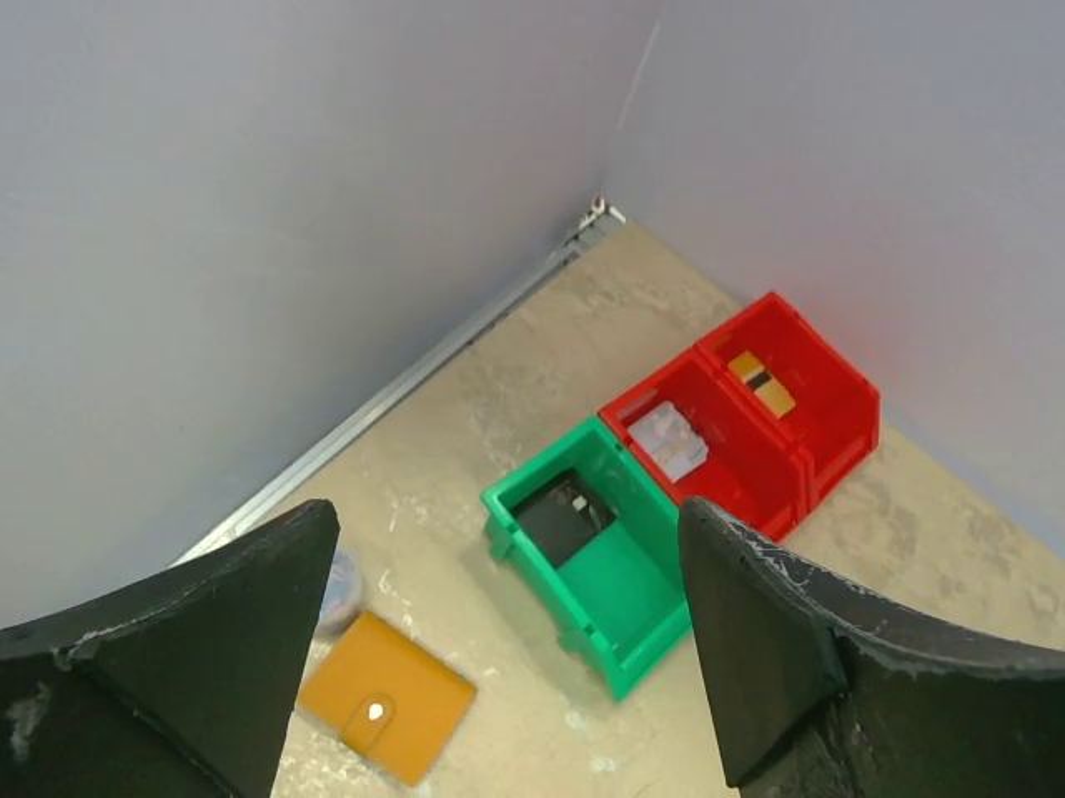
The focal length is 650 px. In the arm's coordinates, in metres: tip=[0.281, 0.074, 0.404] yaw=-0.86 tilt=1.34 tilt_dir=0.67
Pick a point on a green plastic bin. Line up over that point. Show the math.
Green plastic bin: pixel (616, 602)
Where the gripper would land: (431, 683)
Error right in the picture ~ 0.148 m
Error up in the picture ~ 0.066 m
Picture right, in the arm's axes = (cos(yaw), sin(yaw)) = (cos(-0.86), sin(-0.86)) = (0.652, -0.758)
Picture up, in the arm's axes = (-sin(yaw), cos(yaw)) = (0.758, 0.652)
Move = error right * picture right + error up * picture up = 0.148 * (0.652, -0.758) + 0.066 * (0.758, 0.652) = (0.147, -0.069) m
Goal = tip + move = (0.281, 0.074) + (0.147, -0.069) = (0.428, 0.005) m
Length of the move = sqrt(0.147**2 + (-0.069)**2) = 0.162 m
Already lined up (within 0.02 m)? 0.162 >= 0.02, so no
